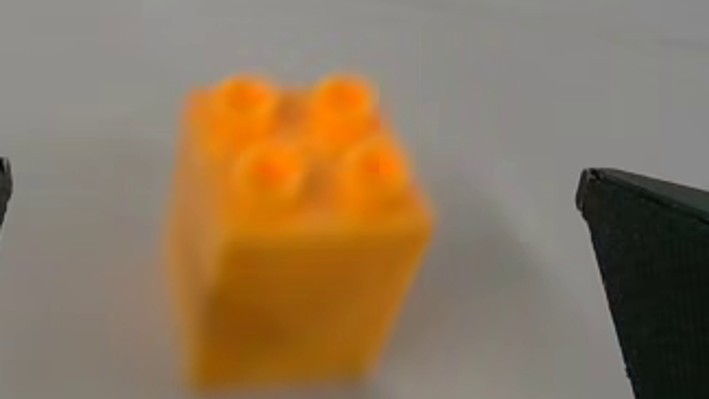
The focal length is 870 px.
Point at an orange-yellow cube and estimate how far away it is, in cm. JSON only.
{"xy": [293, 225], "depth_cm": 12.5}
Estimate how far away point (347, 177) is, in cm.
13.3
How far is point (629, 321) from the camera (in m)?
0.09
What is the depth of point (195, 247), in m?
0.14
